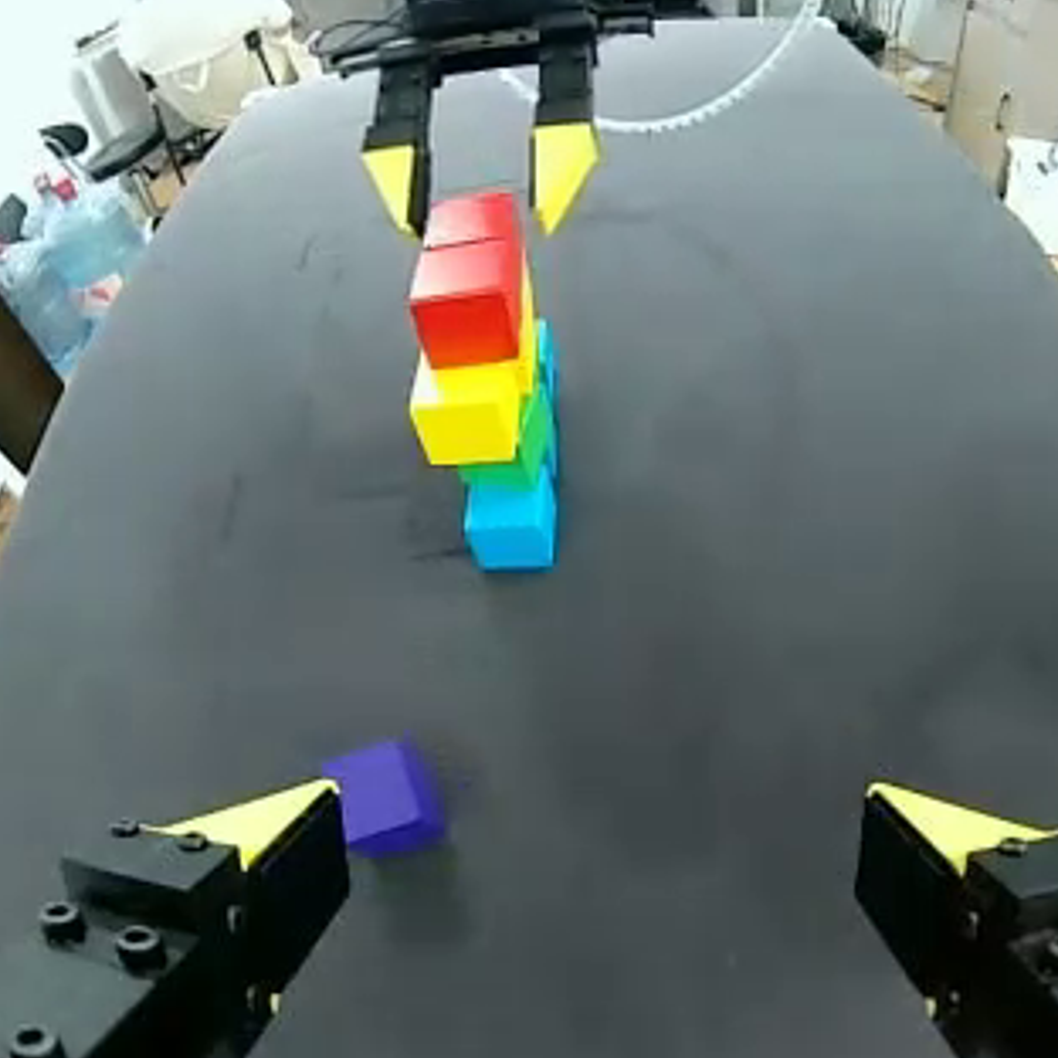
1. Measure the red cube seen at column 466, row 300 to the green cube seen at column 486, row 476, straight line. Report lengths in millimetres.
77
2. how wide the yellow cube seen at column 466, row 408 is (millimetres)?
36
3. Camera distance of the red cube seen at column 466, row 300 (millimetres)?
207
4. How far does the green cube seen at column 486, row 476 lie from the point of view of this shot (millimetres)?
266
